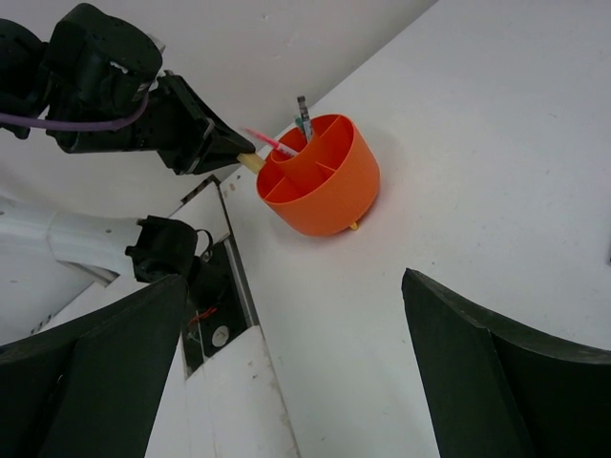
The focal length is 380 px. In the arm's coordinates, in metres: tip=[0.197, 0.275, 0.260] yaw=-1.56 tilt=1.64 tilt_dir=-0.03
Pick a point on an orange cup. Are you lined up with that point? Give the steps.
Orange cup: at (321, 190)
Where the gripper would land if it went straight down: (460, 437)
Gap right in the picture ≈ -0.058 m
Gap up in the picture ≈ 0.235 m
Picture right, in the arm's axes = (cos(yaw), sin(yaw)) = (cos(-1.56), sin(-1.56)) = (0.011, -1.000)
Picture up, in the arm's axes = (-sin(yaw), cos(yaw)) = (1.000, 0.011)
Move = gap right × picture right + gap up × picture up = -0.058 × (0.011, -1.000) + 0.235 × (1.000, 0.011) = (0.234, 0.061) m
Goal = tip + move = (0.197, 0.275) + (0.234, 0.061) = (0.431, 0.336) m
Distance to move = √(0.234² + 0.061²) = 0.242 m
Lined up (within 0.02 m)? 0.242 ≥ 0.02, so no
